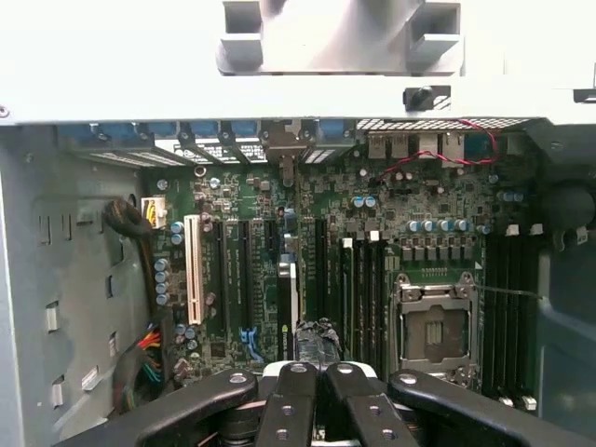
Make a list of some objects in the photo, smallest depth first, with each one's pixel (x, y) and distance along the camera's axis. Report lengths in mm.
1. white PCI slot: [192, 223]; 284 mm
2. blue capacitor: [177, 227]; 289 mm
3. blue capacitor: [176, 238]; 289 mm
4. blue capacitor: [160, 264]; 290 mm
5. blue capacitor: [161, 277]; 290 mm
6. black RAM slot: [218, 231]; 292 mm
7. black RAM slot: [320, 224]; 295 mm
8. blue capacitor: [413, 225]; 296 mm
9. blue capacitor: [447, 224]; 297 mm
10. black RAM slot: [246, 261]; 299 mm
11. green computer motherboard: [384, 261]; 300 mm
12. black RAM slot: [504, 245]; 305 mm
13. black RAM slot: [492, 242]; 306 mm
14. black RAM slot: [514, 316]; 312 mm

